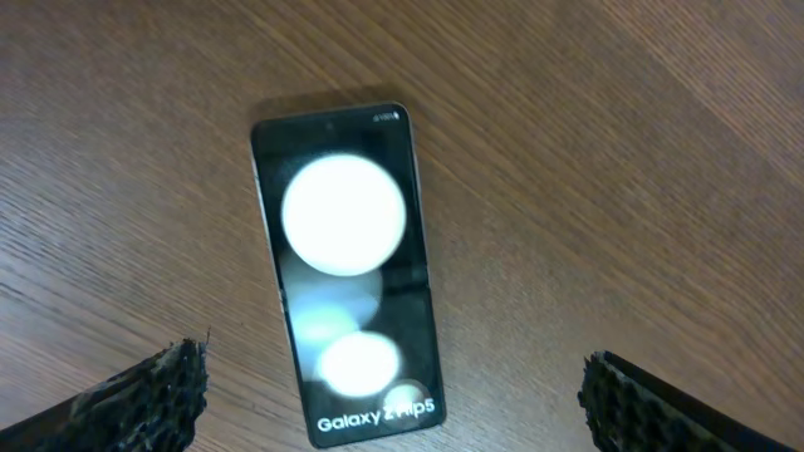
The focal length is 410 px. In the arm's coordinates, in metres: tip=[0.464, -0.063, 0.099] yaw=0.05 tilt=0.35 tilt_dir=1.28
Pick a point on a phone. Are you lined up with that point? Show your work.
Phone: pixel (347, 271)
Where the gripper would land: (374, 270)
Gap right in the image ≈ -0.013 m
Gap up in the image ≈ 0.000 m
Image right, in the arm's axes = (cos(yaw), sin(yaw)) = (cos(0.05), sin(0.05)) = (0.999, 0.050)
Image up, in the arm's axes = (-sin(yaw), cos(yaw)) = (-0.050, 0.999)
Move = gap right × image right + gap up × image up = -0.013 × (0.999, 0.050) + 0.000 × (-0.050, 0.999) = (-0.013, -0.001) m
Target = tip + move = (0.464, -0.063) + (-0.013, -0.001) = (0.451, -0.064) m
Distance to move = √((-0.013)² + (-0.001)²) = 0.013 m
Lined up (within 0.02 m)? 0.013 < 0.02, so yes
